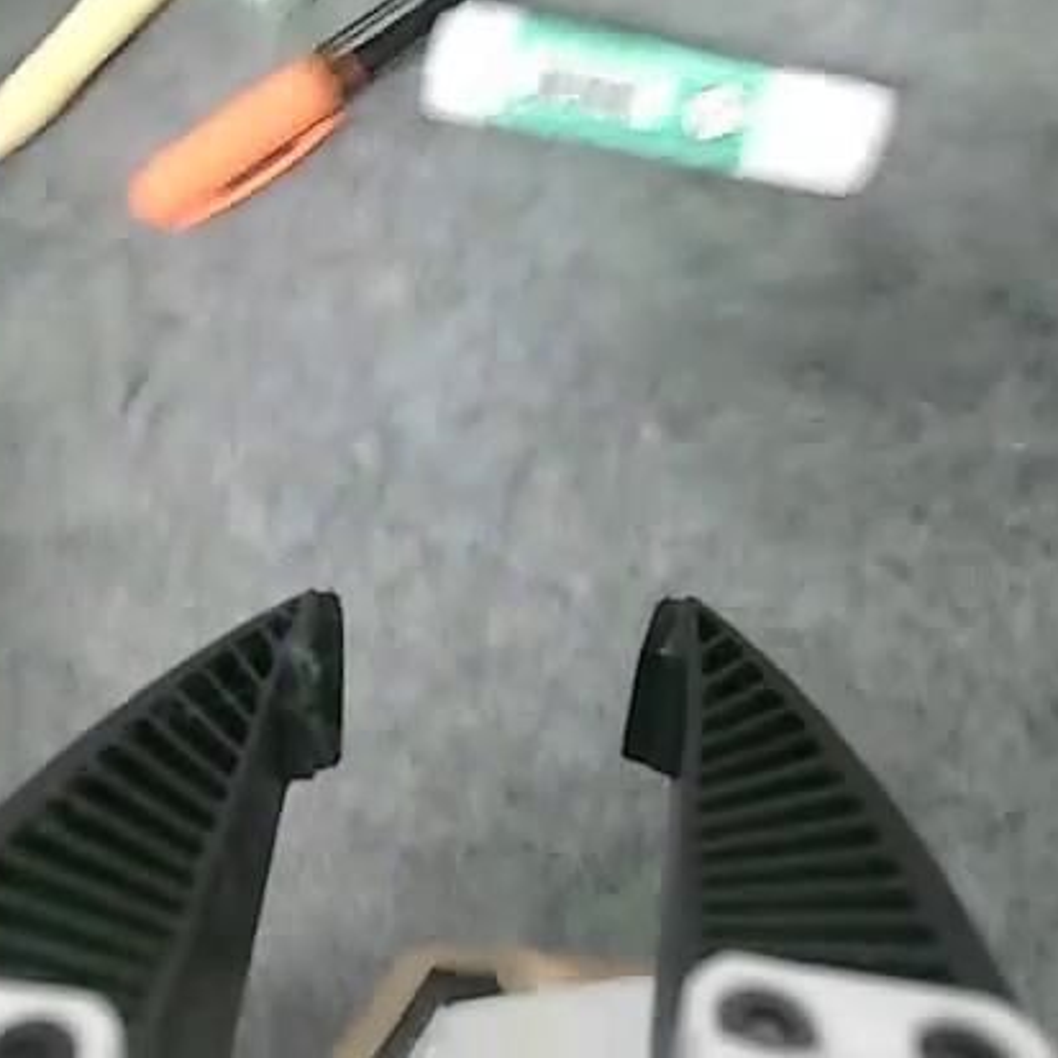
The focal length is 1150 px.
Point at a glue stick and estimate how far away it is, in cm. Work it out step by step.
Position in the image: (513, 70)
Edge pixels: (646, 157), (669, 41)
Size in the image = √((669 − 646)² + (157 − 41)²) = 118 px
True size ≈ 2.0 cm
Distance from the camera = focal length × true size / size in the image = 1150 × 2.0 / 118 = 19.5 cm
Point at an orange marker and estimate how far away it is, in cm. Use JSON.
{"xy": [275, 121], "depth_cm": 22.3}
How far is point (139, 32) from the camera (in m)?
0.235
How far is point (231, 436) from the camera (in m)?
0.236
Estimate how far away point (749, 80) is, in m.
0.207
